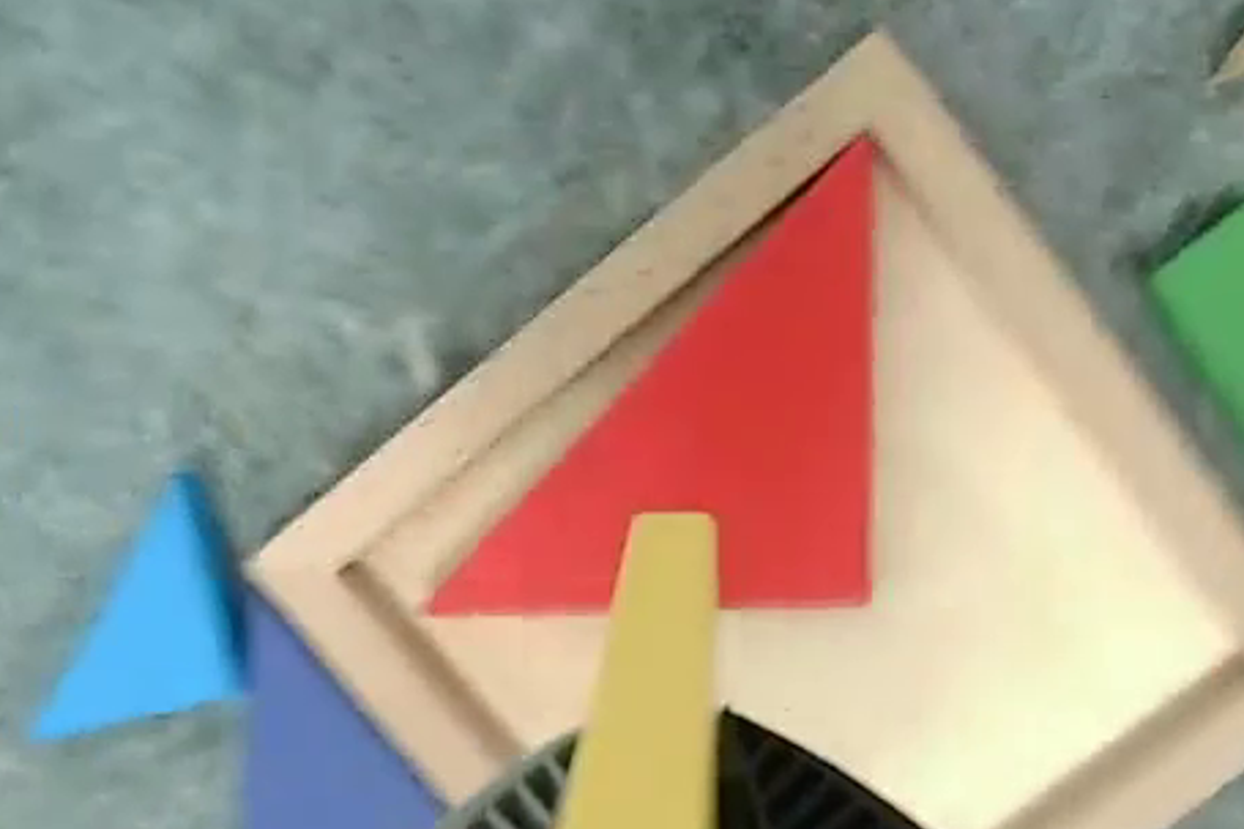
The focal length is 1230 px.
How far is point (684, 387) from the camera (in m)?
0.180
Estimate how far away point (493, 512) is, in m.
0.187
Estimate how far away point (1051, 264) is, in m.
0.178
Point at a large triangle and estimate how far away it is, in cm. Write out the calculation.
Location: (714, 447)
Endpoints: (641, 370), (869, 576)
Span in pixels = sqrt((869 - 641)**2 + (576 - 370)**2) = 307 px
Actual span ~ 4.5 cm
Distance = focal length * actual span / span in pixels = 1230 * 4.5 / 307 = 18.0 cm
